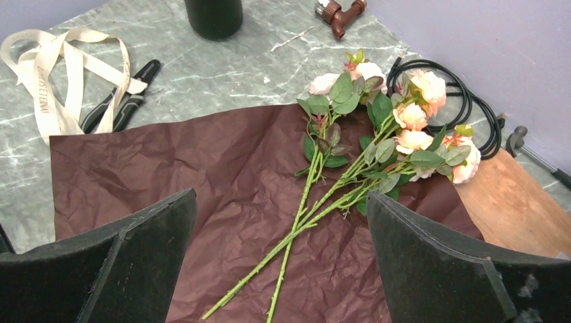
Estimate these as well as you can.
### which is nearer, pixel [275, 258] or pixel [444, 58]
Pixel [275, 258]

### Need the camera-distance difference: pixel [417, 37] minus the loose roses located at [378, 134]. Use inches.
About 4.0 inches

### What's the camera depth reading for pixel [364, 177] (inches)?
About 17.3 inches

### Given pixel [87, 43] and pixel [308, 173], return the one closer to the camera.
Pixel [308, 173]

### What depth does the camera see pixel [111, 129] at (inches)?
About 16.9 inches

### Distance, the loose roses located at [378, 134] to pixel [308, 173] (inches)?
About 4.8 inches

